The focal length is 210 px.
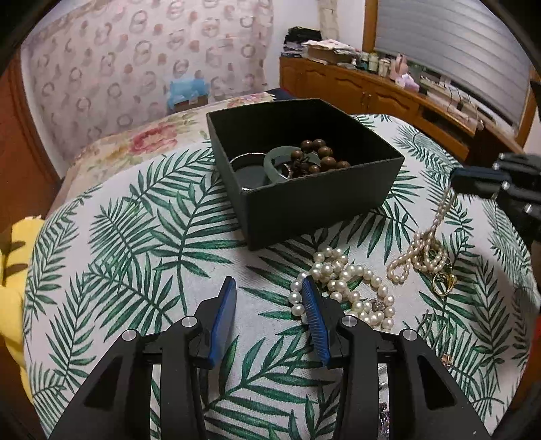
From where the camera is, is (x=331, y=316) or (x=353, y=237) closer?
(x=331, y=316)

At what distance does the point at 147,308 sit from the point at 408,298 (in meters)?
0.184

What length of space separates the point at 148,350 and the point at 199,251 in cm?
8.9

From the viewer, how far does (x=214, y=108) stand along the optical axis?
1.041 m

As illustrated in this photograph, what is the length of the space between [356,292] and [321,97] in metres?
1.813

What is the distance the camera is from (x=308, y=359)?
10.1 cm

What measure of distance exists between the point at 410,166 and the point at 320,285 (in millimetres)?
213

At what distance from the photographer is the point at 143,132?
0.908m

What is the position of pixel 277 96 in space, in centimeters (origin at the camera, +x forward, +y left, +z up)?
(114.8, -4.6, 86.3)

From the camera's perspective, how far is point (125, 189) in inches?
7.39

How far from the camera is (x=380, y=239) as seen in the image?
0.498 feet

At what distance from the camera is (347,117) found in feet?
0.556

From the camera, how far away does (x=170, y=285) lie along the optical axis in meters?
0.128

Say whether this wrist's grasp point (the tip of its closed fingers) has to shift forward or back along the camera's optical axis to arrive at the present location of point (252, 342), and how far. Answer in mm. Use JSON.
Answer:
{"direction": "back", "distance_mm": 22}

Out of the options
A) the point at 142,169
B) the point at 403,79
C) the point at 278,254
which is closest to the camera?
the point at 278,254

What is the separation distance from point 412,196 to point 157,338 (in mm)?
244

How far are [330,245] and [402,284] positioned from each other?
2.51 inches

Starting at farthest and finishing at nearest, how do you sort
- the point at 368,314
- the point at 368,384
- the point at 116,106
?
the point at 116,106
the point at 368,314
the point at 368,384

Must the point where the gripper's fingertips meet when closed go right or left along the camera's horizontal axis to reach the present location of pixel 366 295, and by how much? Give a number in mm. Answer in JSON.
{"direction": "right", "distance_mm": 65}

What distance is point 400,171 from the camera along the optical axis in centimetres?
21.0

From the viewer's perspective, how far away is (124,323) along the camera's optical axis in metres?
0.108

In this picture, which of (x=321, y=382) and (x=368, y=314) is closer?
(x=321, y=382)

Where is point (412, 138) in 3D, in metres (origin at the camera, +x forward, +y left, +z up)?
(0.278, -0.252, 0.163)

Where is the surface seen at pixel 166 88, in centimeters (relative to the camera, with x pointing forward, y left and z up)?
(136.7, 92.8, 126.7)

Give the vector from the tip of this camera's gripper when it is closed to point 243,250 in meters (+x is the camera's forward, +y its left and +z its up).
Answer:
(0.015, 0.019, 0.020)

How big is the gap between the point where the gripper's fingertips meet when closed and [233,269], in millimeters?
26

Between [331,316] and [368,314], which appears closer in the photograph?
[331,316]
